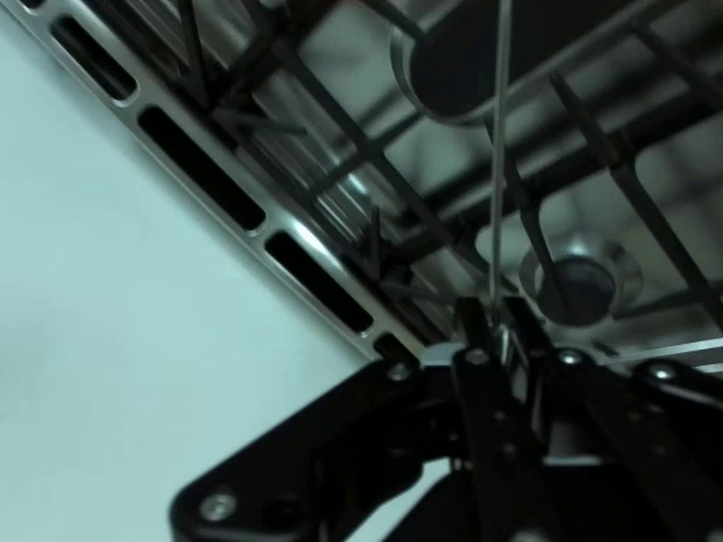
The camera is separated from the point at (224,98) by 0.479m.
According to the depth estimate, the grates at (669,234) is 0.384m from the camera.
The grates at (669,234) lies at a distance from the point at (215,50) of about 0.394m.
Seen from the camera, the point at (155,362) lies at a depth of 0.480m.
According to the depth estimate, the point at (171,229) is 0.519m from the camera.
